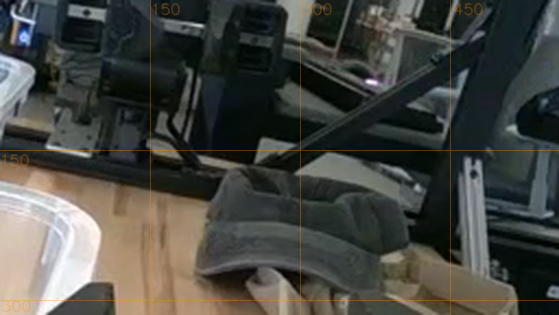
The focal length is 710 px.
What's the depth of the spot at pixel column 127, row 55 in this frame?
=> ~671 mm
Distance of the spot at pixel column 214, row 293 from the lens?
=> ~500 mm
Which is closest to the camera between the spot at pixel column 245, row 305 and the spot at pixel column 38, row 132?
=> the spot at pixel column 245, row 305
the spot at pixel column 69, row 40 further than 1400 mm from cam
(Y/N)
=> N
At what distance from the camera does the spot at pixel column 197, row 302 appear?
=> ~476 mm
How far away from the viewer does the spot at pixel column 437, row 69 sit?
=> ~703 mm
